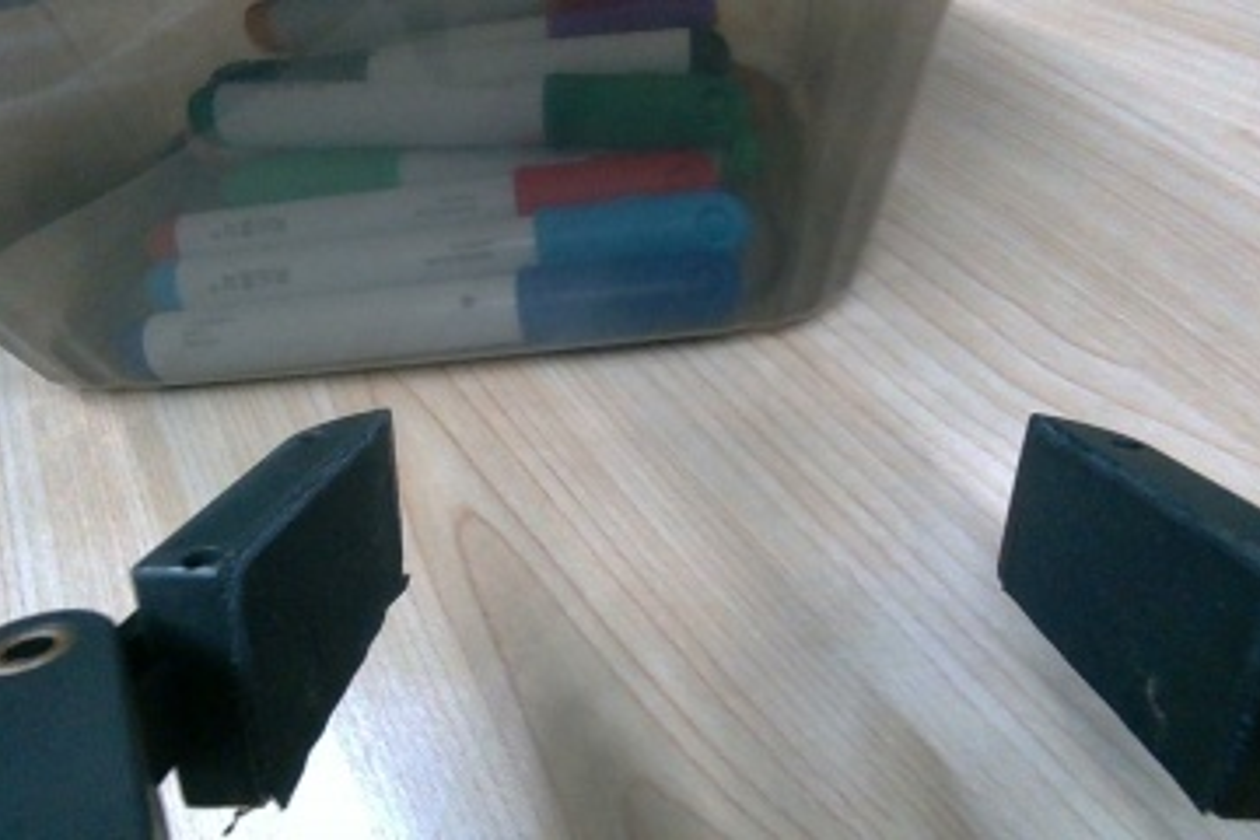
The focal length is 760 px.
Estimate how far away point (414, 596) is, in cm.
13.9
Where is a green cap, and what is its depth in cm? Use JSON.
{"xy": [288, 176], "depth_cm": 18.4}
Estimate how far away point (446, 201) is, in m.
0.174
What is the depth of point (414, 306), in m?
0.161
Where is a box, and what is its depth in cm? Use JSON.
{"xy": [376, 250], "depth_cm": 16.9}
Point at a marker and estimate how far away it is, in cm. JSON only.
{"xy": [684, 222], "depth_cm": 16.5}
